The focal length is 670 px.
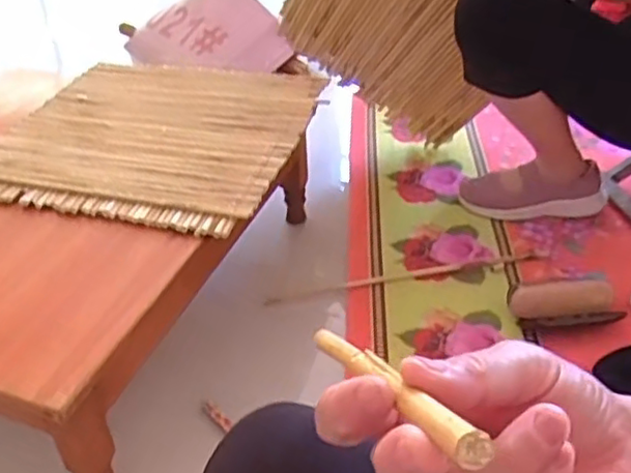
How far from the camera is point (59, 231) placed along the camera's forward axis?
92.6 cm

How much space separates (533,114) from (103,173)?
2.262ft

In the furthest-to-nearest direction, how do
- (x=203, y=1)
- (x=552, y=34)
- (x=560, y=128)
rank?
1. (x=203, y=1)
2. (x=560, y=128)
3. (x=552, y=34)

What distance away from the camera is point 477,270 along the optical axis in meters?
1.148

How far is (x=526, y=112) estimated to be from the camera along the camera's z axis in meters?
1.100

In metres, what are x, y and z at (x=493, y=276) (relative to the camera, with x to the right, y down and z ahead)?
(0.294, 0.067, 1.130)

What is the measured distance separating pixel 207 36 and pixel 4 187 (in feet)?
2.496

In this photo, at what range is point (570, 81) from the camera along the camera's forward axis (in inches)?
40.93

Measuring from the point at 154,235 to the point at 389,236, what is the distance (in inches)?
19.03

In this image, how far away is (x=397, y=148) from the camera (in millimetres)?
1468

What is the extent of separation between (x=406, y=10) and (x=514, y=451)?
114.8cm

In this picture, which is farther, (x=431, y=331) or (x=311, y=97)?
(x=311, y=97)

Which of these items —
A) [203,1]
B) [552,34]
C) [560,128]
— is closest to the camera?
[552,34]

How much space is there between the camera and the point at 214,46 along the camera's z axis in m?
1.598

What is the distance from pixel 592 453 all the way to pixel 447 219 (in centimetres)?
103.3

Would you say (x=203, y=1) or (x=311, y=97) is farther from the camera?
(x=203, y=1)

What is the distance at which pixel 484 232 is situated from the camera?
48.56 inches

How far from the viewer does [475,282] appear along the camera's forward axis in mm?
1126

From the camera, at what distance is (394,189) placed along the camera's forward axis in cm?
133.5

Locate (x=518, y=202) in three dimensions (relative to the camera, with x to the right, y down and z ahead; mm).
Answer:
(376, -64, 1265)

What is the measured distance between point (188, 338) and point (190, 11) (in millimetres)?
855

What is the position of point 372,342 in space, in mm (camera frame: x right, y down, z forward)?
(89, 165, 1065)
